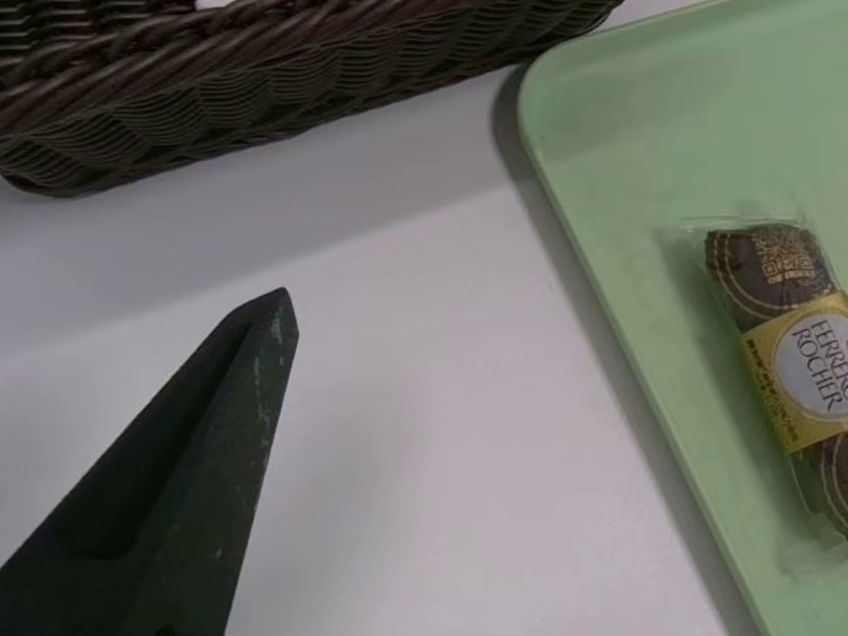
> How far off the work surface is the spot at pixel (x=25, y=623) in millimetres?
Measured up from the work surface, the spot at pixel (x=25, y=623) is at 189 mm.
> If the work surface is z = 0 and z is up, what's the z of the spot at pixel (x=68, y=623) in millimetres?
Measured up from the work surface, the spot at pixel (x=68, y=623) is at 189 mm.
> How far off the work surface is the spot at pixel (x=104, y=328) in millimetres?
Relative to the work surface, the height of the spot at pixel (x=104, y=328) is 0 mm.
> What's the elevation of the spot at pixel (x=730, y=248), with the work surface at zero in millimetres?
Relative to the work surface, the height of the spot at pixel (x=730, y=248) is 26 mm.
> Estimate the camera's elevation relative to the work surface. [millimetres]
The lens's height over the work surface is 265 mm.
